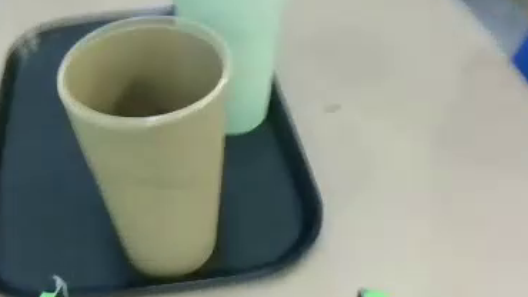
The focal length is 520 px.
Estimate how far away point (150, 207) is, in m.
0.281
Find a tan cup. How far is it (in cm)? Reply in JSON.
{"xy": [141, 83], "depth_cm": 29.8}
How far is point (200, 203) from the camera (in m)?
0.295
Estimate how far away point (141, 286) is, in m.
0.340
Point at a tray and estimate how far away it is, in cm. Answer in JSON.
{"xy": [40, 219], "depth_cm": 38.5}
